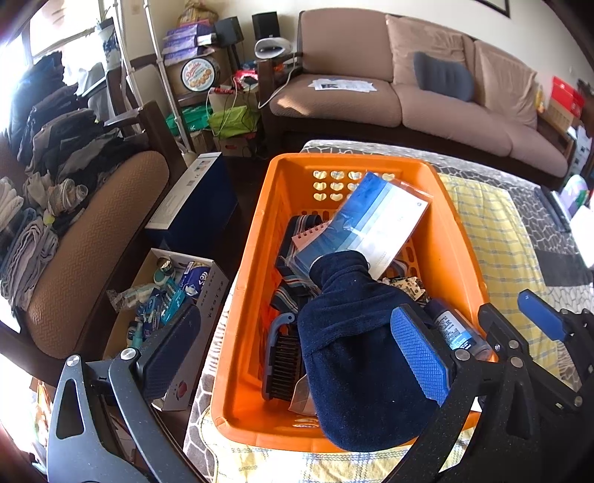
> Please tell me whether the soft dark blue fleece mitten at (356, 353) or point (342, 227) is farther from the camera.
Point (342, 227) is the more distant one.
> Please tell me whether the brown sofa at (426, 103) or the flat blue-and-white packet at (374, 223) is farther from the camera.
The brown sofa is the more distant one.
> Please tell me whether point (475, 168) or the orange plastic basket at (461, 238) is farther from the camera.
Point (475, 168) is the more distant one.
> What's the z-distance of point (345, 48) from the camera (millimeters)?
That's 1037 millimeters.
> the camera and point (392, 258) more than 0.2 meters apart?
yes
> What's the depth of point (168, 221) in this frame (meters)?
It's roughly 0.604 meters from the lens.
